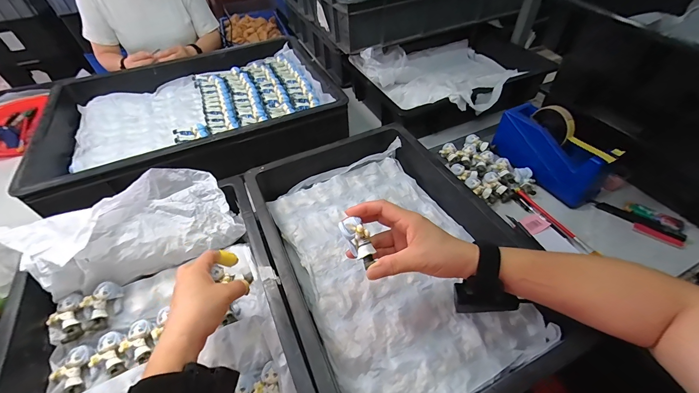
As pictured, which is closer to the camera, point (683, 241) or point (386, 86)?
point (683, 241)

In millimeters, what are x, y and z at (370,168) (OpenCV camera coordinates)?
(41, -56, 597)

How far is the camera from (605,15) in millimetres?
408

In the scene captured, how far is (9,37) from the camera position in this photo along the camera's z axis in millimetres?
1784

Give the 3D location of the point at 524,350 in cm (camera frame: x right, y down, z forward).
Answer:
(21.0, 18.4, 36.0)

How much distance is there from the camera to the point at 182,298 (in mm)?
300

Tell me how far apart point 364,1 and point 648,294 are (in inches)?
27.30

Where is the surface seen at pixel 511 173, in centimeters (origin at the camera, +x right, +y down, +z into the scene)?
(30.3, -4.3, 56.4)

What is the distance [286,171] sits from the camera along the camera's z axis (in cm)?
56.1

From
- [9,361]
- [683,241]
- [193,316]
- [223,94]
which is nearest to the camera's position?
[193,316]

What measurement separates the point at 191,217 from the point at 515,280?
1.477 feet

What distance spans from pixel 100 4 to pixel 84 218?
99.8 cm

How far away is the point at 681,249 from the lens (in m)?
0.436

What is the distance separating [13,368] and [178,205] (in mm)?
249

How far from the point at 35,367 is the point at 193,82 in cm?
66.0

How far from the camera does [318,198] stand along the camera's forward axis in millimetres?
559

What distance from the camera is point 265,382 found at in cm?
36.1

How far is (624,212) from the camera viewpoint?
48.5 cm

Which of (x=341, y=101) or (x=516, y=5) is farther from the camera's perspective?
(x=516, y=5)

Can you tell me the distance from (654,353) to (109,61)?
1.521m

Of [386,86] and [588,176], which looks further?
[386,86]

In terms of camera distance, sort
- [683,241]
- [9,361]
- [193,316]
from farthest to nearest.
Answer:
[683,241]
[9,361]
[193,316]

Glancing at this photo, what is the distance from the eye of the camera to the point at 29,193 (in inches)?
18.83
